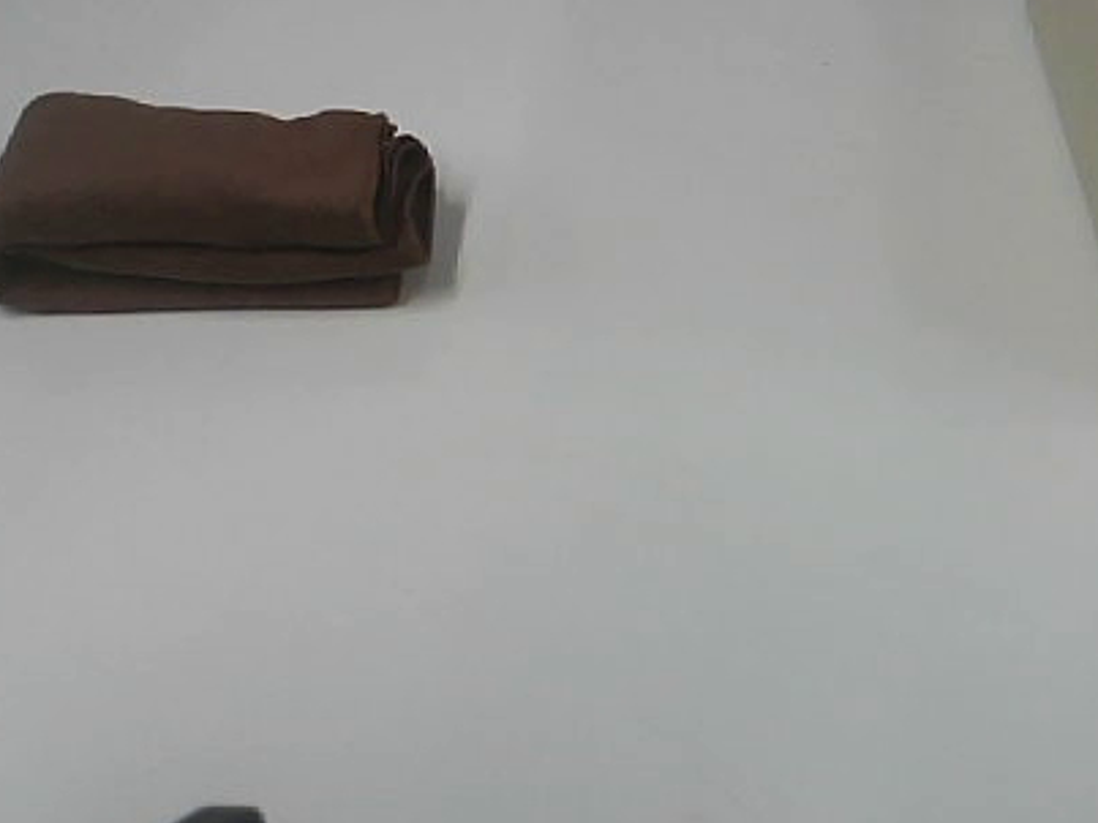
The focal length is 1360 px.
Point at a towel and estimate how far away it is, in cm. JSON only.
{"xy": [121, 205], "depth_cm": 50.1}
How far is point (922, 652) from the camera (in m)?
0.416
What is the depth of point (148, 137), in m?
0.521
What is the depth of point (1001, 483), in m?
0.459
